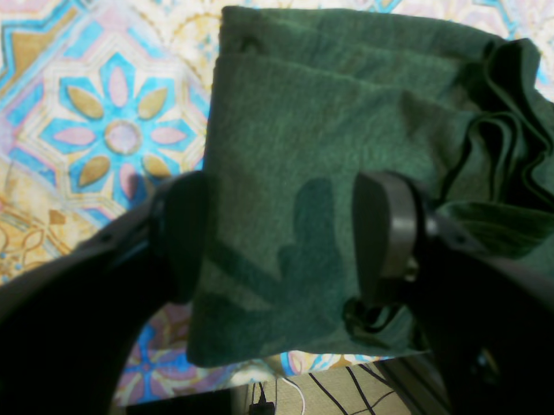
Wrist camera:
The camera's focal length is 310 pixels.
point (209, 109) range from camera	6.2 inches
distance from camera to the T-shirt near (319, 144)	6.2 inches
line length point (33, 139) to the T-shirt near (319, 144)	5.4 inches
distance from camera to point (434, 96)	6.6 inches
